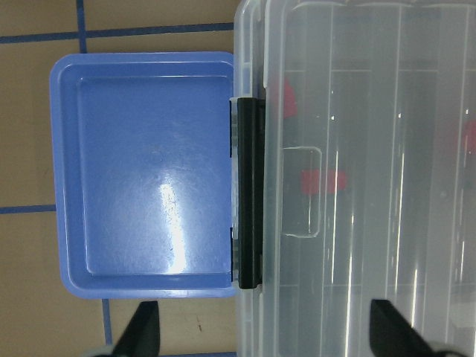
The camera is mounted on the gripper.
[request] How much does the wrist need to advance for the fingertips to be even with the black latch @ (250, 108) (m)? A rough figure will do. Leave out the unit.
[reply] 0.16
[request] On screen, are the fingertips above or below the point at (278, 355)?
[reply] above
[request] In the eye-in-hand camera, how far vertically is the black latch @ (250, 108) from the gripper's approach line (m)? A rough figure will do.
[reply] 0.11 up
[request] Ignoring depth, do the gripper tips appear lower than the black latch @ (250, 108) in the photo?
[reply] yes
